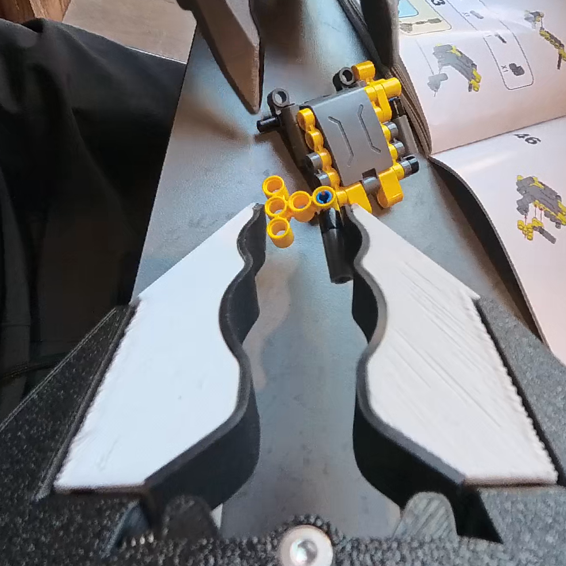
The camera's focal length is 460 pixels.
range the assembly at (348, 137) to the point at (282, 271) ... 5.8cm.
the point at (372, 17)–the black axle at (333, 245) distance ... 11.2cm.
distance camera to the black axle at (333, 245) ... 14.2cm.
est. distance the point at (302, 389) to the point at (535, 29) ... 21.4cm.
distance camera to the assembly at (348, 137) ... 17.4cm.
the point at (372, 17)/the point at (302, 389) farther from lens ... The point at (372, 17).
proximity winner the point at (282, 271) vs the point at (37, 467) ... The point at (37, 467).
